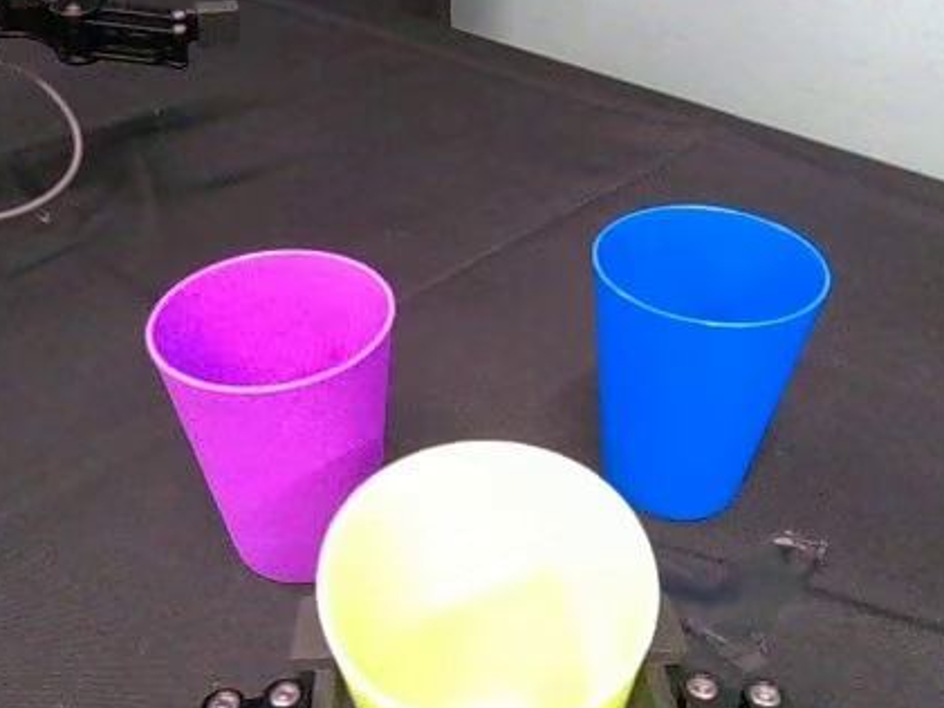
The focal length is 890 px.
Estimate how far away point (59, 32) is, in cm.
36.7
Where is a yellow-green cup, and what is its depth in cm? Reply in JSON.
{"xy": [487, 583], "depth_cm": 18.2}
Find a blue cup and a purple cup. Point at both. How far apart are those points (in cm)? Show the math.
Blue cup: at (711, 296), depth: about 28.3 cm
Purple cup: at (267, 343), depth: about 26.4 cm
Offset across the image: about 14.0 cm
Depth offset = 28.3 - 26.4 = 1.9 cm
Total distance = sqrt(offset across the image^2 + depth offset^2) = sqrt(14.0^2 + 1.9^2) = 14.1 cm
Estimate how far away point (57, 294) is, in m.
0.390
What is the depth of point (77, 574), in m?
0.264
